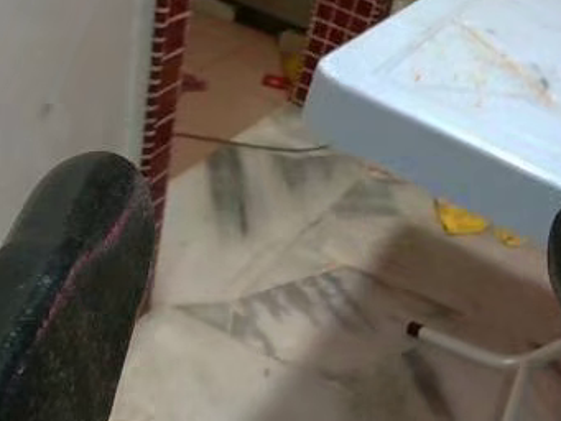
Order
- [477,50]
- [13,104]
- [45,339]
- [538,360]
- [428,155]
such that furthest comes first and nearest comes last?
[538,360] → [13,104] → [477,50] → [428,155] → [45,339]

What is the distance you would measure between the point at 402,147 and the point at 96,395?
0.31 meters

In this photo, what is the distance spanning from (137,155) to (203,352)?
37.4 centimetres

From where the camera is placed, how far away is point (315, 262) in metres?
1.34

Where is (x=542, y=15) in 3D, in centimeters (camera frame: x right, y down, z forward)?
(23.0, -17.1, 56.6)

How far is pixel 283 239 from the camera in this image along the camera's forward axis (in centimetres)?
137.5

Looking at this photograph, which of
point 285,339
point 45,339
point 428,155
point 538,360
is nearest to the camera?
point 45,339

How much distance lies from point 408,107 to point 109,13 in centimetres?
50.1

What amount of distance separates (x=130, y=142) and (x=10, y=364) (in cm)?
87.7

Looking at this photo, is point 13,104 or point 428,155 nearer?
point 428,155

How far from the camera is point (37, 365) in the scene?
0.207 ft

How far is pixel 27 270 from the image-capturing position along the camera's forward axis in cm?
6.9

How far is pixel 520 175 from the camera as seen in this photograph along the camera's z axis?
0.34 metres

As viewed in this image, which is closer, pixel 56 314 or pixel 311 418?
pixel 56 314

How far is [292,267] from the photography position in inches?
51.94

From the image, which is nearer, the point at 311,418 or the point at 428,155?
the point at 428,155

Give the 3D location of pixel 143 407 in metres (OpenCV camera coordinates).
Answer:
(-0.202, 0.294, 1.021)

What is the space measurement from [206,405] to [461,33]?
2.457 feet

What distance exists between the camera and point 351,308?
126.4cm

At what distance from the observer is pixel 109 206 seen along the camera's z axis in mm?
85

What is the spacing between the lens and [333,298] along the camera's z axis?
4.177ft

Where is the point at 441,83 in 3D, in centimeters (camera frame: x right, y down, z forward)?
(9.9, -7.8, 40.1)

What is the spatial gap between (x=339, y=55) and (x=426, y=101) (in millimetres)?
62
